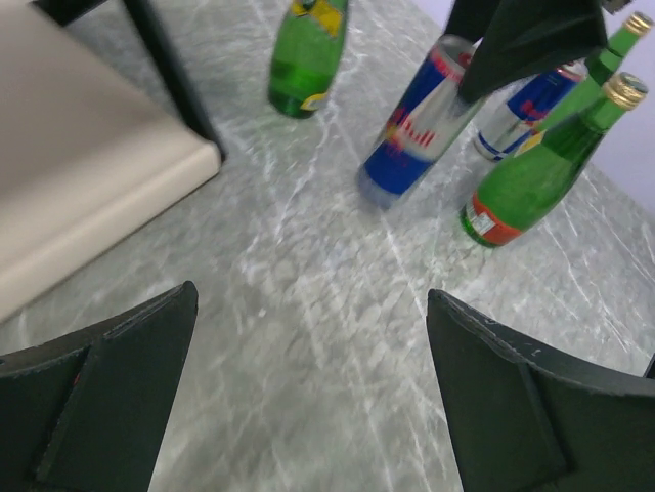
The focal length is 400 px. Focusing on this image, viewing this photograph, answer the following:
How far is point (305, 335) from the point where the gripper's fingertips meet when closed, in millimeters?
160

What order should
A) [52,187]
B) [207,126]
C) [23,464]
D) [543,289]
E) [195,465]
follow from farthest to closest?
[543,289] > [207,126] > [52,187] > [195,465] > [23,464]

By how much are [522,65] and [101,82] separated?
32.6cm

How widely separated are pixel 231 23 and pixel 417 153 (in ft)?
1.13

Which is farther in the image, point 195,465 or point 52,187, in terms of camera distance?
point 52,187

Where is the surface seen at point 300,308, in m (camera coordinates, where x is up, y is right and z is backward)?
(-0.046, -0.020, -0.314)

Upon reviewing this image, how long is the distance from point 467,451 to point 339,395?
18.8cm

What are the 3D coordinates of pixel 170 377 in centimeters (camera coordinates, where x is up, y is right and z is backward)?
(-4.1, -4.9, -12.6)

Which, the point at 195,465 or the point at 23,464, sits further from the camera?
the point at 195,465

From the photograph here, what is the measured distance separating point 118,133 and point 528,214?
366 mm

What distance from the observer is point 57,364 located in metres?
0.08

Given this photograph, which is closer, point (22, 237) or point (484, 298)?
point (22, 237)

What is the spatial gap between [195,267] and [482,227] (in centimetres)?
27.9

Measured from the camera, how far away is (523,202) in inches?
14.51

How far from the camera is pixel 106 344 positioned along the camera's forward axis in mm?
90

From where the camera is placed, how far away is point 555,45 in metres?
0.23

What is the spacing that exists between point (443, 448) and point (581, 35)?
0.28 metres

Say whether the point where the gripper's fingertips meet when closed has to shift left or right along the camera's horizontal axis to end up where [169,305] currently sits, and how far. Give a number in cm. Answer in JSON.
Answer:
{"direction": "left", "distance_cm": 4.3}

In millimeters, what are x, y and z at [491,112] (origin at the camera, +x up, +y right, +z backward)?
(204, 249, -597)

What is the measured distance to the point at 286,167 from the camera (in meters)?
0.39

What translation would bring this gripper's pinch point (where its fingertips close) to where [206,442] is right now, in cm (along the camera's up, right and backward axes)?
(-10.0, -6.7, -9.3)

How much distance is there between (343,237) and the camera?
1.205ft

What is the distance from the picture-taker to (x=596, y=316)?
0.42 meters

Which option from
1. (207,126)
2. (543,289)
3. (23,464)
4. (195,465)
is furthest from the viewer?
(543,289)

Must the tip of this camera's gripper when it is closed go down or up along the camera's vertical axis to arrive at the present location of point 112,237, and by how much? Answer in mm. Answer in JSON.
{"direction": "up", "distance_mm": 26}

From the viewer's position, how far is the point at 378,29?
24.62 inches

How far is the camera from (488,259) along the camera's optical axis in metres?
0.42
